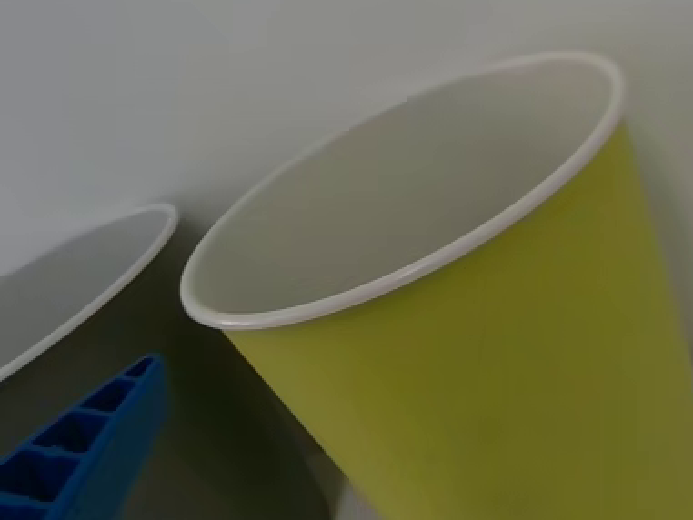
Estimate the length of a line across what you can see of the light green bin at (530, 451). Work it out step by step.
True size ~ 16.6 cm
Edges: (304, 426), (683, 327)
Size in pixels = sqrt((683 - 304)**2 + (426 - 327)**2) = 392 px
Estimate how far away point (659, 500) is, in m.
0.296
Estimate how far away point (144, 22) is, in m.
0.405
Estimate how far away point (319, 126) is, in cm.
41.8
